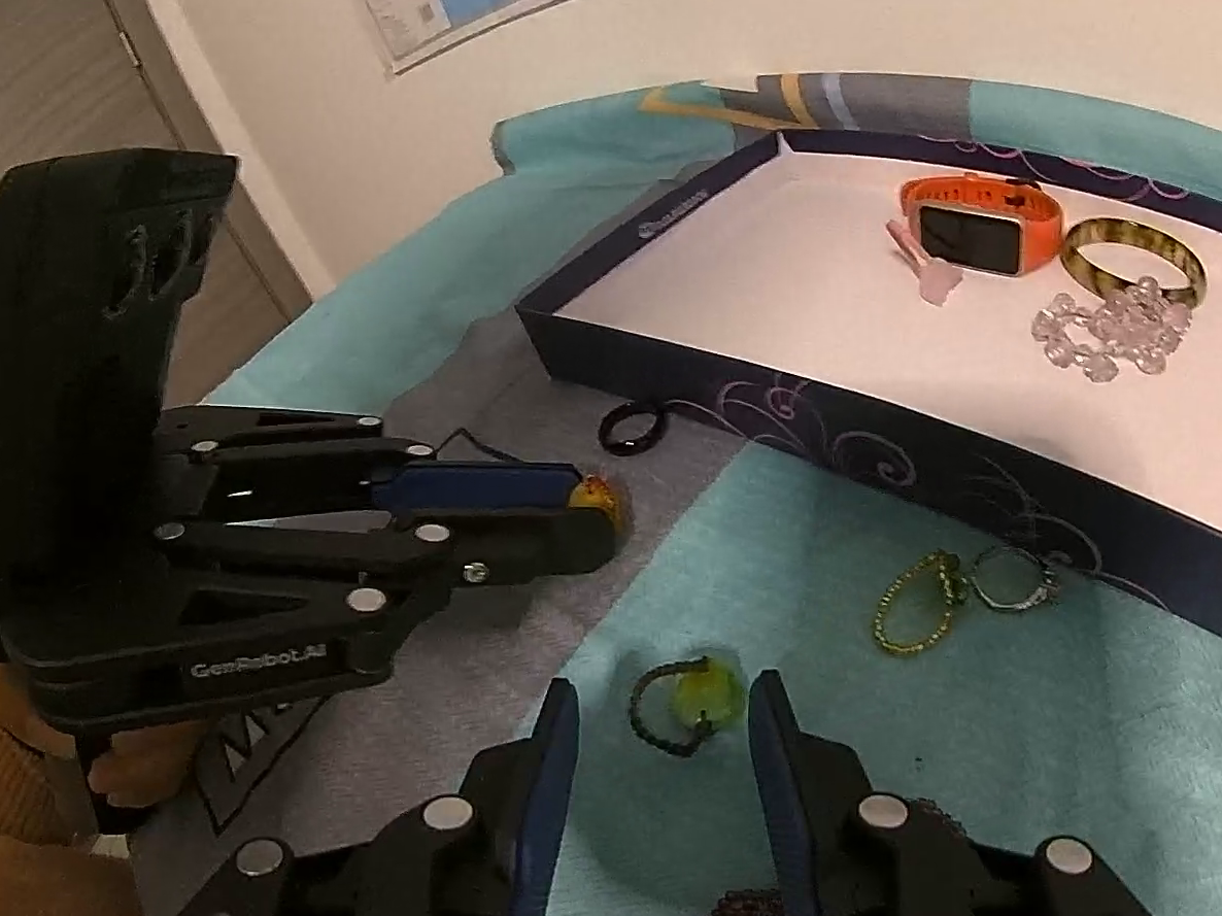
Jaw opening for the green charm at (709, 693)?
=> 0.016 meters
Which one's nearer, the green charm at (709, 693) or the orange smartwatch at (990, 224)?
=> the green charm
